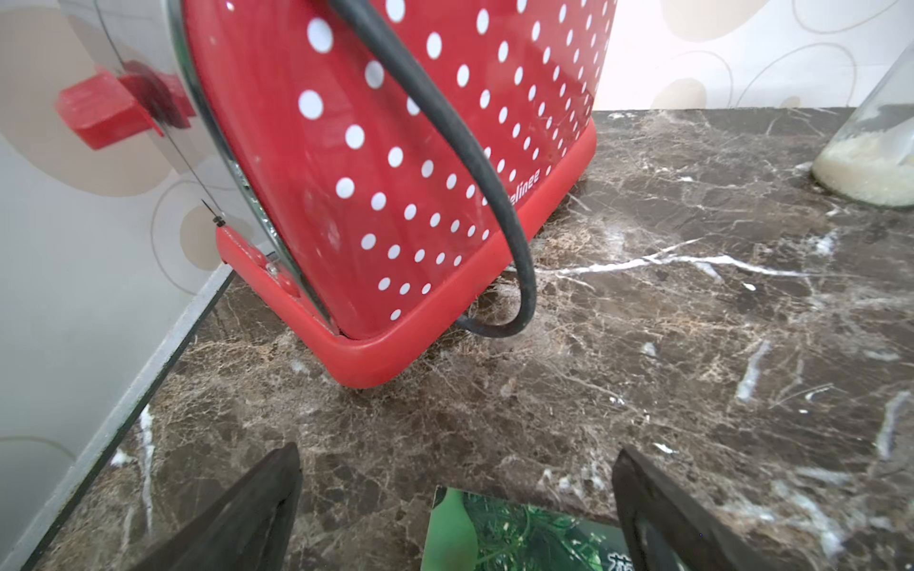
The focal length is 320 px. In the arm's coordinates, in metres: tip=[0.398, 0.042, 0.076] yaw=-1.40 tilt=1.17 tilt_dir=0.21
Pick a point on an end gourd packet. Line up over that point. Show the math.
End gourd packet: pixel (520, 536)
Spot straight below the gripper: (465, 502)
Offset right in the picture: about 0.022 m
Offset up in the picture: about -0.012 m
Picture right, in the arm's axes = (cos(yaw), sin(yaw)) = (cos(-1.40), sin(-1.40)) = (0.170, -0.985)
Picture up, in the arm's axes = (-sin(yaw), cos(yaw)) = (0.985, 0.170)
Move = offset right * picture right + offset up * picture up = 0.022 * (0.170, -0.985) + (-0.012) * (0.985, 0.170) = (-0.008, -0.024) m
Target = tip + move = (0.398, 0.042) + (-0.008, -0.024) = (0.390, 0.018) m
Distance to move = sqrt((-0.008)^2 + (-0.024)^2) = 0.025 m
Lined up to begin with (within 0.02 m)? 0.025 >= 0.02, so no
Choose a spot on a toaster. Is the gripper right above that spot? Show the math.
Toaster: pixel (395, 172)
Spot straight below the gripper: (465, 502)
Offset right in the picture: about -0.016 m
Offset up in the picture: about 0.078 m
Picture right, in the arm's axes = (cos(yaw), sin(yaw)) = (cos(-1.40), sin(-1.40)) = (0.170, -0.985)
Picture up, in the arm's axes = (-sin(yaw), cos(yaw)) = (0.985, 0.170)
Move = offset right * picture right + offset up * picture up = -0.016 * (0.170, -0.985) + 0.078 * (0.985, 0.170) = (0.074, 0.029) m
Target = tip + move = (0.398, 0.042) + (0.074, 0.029) = (0.472, 0.071) m
Distance to move = sqrt(0.074^2 + 0.029^2) = 0.079 m
Lined up (within 0.02 m)? 0.079 >= 0.02, so no
